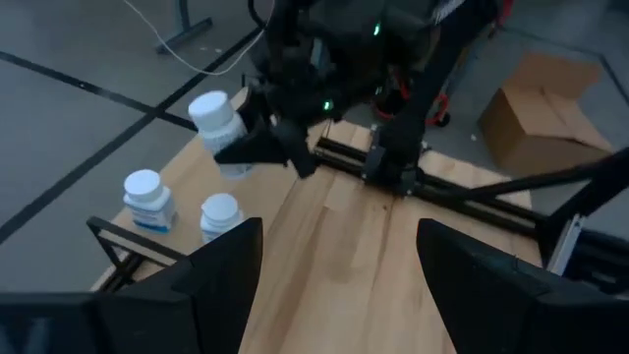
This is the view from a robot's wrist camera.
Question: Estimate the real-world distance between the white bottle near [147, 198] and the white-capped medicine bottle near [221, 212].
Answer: roughly 92 mm

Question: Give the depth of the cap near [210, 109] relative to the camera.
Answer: roughly 315 mm

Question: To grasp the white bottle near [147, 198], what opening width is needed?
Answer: roughly 49 mm

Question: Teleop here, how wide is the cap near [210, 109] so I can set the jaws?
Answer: roughly 40 mm

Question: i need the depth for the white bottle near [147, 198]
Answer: roughly 371 mm

